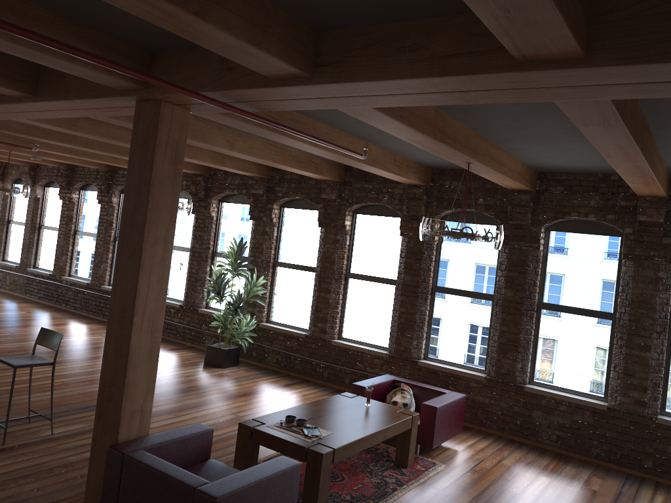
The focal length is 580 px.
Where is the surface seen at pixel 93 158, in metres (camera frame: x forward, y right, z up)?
(10.28, -4.29, 1.17)

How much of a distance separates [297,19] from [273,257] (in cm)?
695

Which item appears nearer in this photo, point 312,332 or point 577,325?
point 577,325

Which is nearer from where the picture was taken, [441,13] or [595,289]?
[441,13]

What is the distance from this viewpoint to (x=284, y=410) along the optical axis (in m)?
5.50

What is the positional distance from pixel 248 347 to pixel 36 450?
4497 mm

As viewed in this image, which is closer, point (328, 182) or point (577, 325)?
point (577, 325)

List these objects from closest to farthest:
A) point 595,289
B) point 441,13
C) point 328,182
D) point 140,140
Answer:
point 441,13 → point 140,140 → point 595,289 → point 328,182

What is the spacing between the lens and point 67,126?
6755 millimetres

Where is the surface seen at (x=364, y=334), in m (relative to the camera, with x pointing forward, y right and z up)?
(8.80, 0.44, -1.66)

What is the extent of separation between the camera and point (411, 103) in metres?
3.49

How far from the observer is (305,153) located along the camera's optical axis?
815 centimetres

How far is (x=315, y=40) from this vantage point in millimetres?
3319

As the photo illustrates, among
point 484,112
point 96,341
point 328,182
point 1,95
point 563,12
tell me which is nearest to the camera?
point 563,12

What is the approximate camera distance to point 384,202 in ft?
28.1

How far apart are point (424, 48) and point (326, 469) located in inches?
130

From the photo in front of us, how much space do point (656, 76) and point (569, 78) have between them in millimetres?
355

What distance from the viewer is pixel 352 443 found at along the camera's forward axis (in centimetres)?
488

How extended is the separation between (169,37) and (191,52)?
0.21 meters

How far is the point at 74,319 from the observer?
11.8 m

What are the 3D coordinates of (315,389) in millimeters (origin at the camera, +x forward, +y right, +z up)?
(8555, -295, -2428)

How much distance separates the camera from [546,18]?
7.09 feet

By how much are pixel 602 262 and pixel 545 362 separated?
4.72 ft
